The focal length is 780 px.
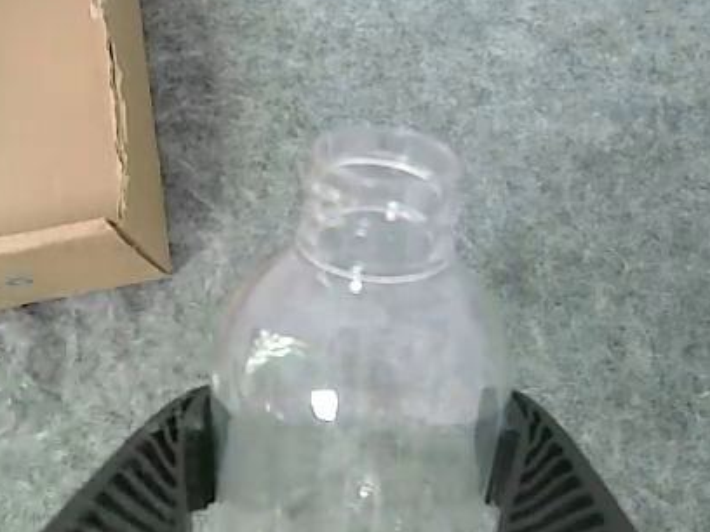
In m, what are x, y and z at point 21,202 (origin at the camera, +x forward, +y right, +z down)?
(0.263, -0.109, -0.021)

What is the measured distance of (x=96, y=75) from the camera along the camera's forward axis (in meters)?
0.272

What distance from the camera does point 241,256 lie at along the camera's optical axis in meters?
0.253

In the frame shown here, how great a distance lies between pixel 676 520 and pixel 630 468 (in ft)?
0.061

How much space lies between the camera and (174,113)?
26.7 centimetres

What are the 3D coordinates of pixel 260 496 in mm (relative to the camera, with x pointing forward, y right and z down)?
(144, -17, 43)

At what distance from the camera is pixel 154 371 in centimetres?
25.1

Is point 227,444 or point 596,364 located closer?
point 227,444

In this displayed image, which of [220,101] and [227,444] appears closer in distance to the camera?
[227,444]

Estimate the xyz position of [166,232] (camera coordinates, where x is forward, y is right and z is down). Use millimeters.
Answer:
(254, -60, -11)

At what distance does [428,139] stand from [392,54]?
0.036 metres

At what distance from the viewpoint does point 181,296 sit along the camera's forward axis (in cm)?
25.4

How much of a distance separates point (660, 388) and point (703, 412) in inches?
0.55

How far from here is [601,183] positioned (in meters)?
0.245

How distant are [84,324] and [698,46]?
217 mm

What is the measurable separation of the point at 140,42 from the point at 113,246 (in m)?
0.084

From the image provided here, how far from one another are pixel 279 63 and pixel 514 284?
0.108 metres

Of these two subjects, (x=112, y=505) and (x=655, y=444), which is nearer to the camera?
(x=112, y=505)

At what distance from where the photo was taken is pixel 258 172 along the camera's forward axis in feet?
0.849

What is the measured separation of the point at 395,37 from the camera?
0.264m

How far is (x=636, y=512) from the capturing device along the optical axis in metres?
0.223
